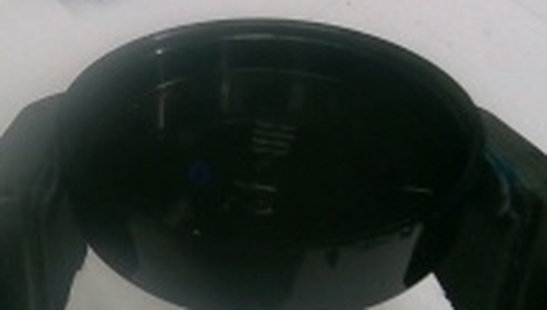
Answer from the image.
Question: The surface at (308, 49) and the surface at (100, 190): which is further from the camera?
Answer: the surface at (308, 49)

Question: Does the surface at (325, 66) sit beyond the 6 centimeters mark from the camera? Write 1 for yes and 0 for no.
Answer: 1

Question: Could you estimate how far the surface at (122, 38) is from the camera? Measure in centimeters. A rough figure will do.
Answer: 20 centimeters

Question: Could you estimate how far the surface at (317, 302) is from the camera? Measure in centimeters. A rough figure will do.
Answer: 8 centimeters

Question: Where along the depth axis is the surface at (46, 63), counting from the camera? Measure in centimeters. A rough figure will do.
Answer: 18 centimeters

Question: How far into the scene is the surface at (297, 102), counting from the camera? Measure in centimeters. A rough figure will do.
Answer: 12 centimeters

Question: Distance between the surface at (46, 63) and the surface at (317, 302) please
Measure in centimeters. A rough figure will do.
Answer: 14 centimeters

